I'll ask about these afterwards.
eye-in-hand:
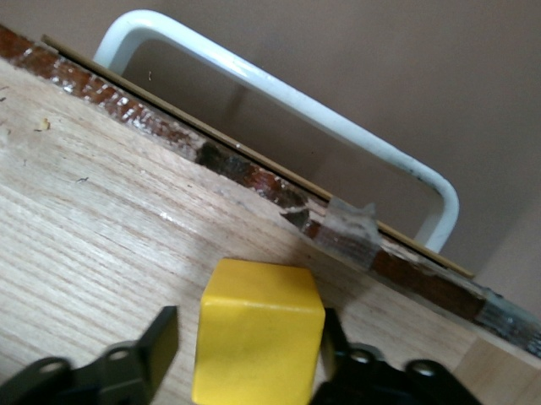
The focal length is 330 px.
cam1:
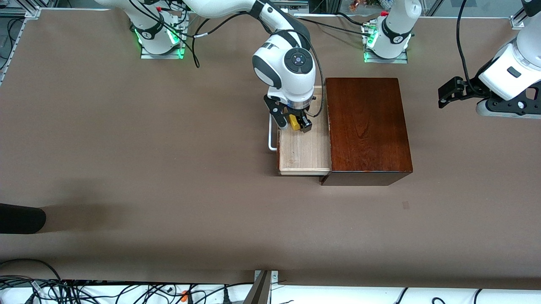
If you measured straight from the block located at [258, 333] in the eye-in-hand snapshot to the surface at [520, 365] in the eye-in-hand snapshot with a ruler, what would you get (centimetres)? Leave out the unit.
12.7
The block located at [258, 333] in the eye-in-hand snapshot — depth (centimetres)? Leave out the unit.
13.1
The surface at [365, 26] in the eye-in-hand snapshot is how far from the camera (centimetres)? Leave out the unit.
25.7
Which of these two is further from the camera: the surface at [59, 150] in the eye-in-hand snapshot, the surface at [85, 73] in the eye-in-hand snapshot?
surface at [59, 150] in the eye-in-hand snapshot
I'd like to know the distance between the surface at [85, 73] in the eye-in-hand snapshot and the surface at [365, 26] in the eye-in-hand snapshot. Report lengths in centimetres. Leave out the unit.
22.8
